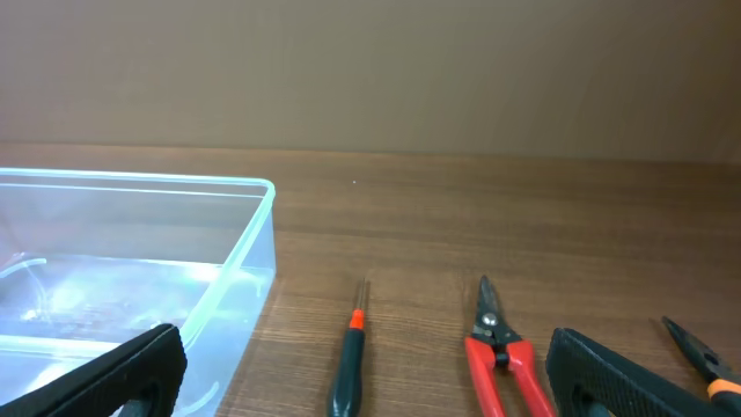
depth of the pliers located at (498, 348)
Reply in plain English.
=> Roughly 29.0 centimeters.
Still short of the green-handled screwdriver after the jaws advance 25 centimeters straight ahead?
=> Nope
which way in the cam pic up or down so the jaws face the green-handled screwdriver
Reply in plain English.
=> The gripper should go down.
Across and up/down, how far is the pliers located at (498, 348) from where the TCP is pointing? Reply in plain English.
=> Move the gripper 10.1 centimeters to the right and 14.9 centimeters down.
how far is the green-handled screwdriver off the gripper centerline, left or right? Reply in plain English.
=> From here, 1.5 centimeters to the left.
